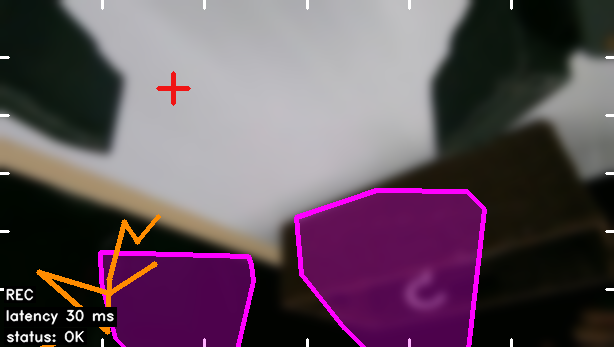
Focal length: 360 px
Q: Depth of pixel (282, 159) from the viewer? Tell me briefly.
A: The depth of pixel (282, 159) is 424 mm.
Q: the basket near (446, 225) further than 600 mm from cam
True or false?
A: False.
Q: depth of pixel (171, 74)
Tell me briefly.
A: The camera's distance to pixel (171, 74) comes out to 311 mm.
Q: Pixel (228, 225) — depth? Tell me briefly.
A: Pixel (228, 225) has a depth from the camera of 553 mm.
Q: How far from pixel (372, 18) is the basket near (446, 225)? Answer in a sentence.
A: Between the basket near (446, 225) and pixel (372, 18), the distance is 242 mm.
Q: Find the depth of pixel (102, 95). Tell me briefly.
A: The photo places pixel (102, 95) at a depth of 87 mm.
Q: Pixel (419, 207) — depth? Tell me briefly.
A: Pixel (419, 207) sits 427 mm from the camera.
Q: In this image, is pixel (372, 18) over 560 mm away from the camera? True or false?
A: False.
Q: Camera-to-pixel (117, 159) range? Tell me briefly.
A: The depth at pixel (117, 159) is 403 mm.
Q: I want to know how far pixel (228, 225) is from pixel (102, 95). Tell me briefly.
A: Between pixel (228, 225) and pixel (102, 95), the distance is 481 mm.
